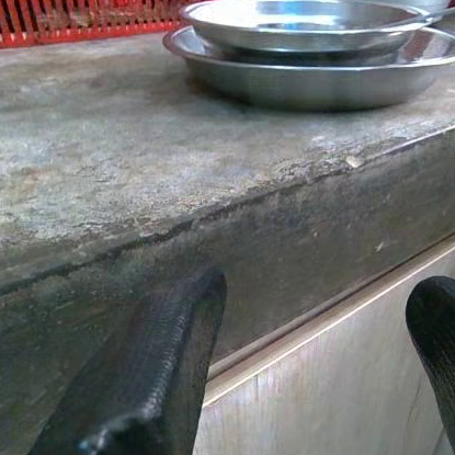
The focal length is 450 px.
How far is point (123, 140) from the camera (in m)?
0.207
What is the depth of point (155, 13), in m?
0.452
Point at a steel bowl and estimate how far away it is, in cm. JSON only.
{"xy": [326, 88], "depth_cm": 22.5}
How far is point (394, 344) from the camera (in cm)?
31.7
